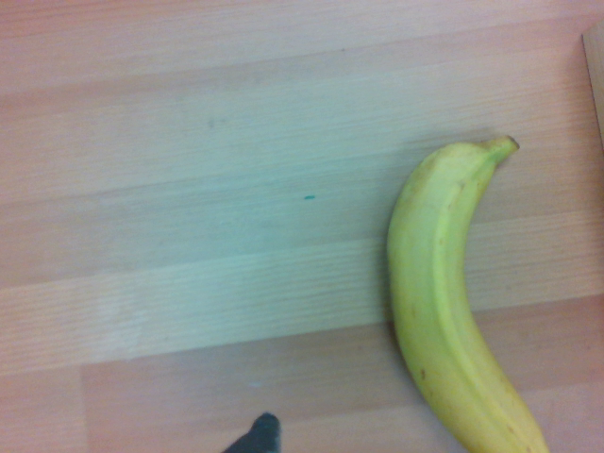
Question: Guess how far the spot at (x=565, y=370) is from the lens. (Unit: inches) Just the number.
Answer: 11.0

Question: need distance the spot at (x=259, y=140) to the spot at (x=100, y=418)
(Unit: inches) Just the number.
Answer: 6.1

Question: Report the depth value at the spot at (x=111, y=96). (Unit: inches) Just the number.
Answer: 11.4

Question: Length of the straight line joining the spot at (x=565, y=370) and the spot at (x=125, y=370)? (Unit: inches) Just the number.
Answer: 8.3

